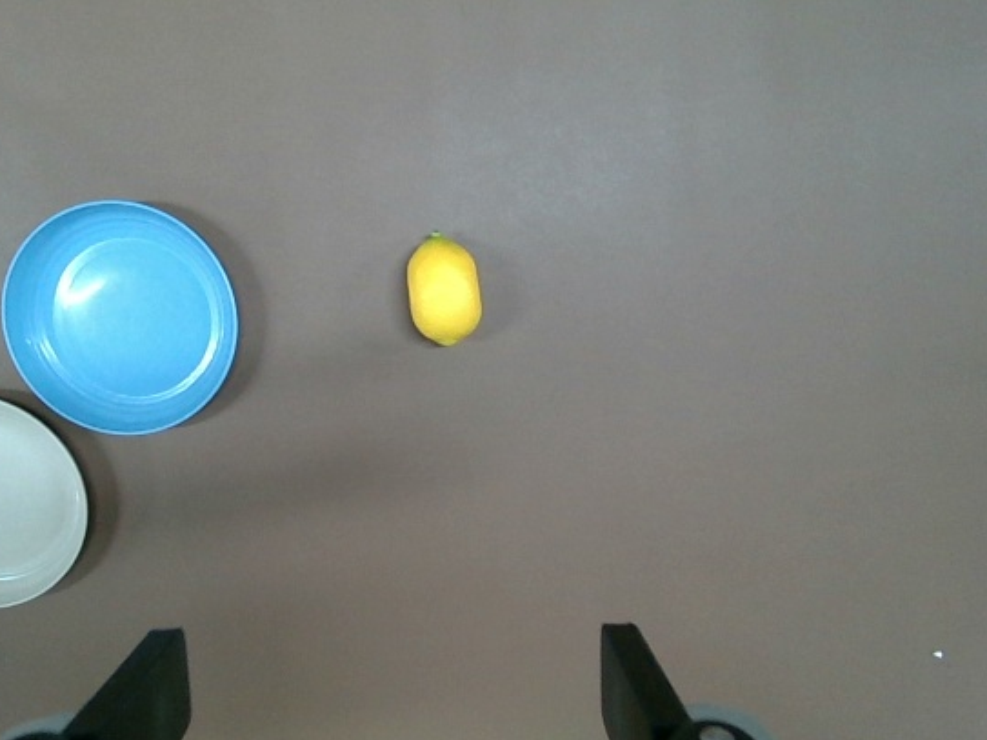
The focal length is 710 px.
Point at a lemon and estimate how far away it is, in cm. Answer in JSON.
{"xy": [446, 290], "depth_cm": 55.6}
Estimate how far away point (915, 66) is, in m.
0.585
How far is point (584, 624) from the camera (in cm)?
67.1
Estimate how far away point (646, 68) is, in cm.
58.3
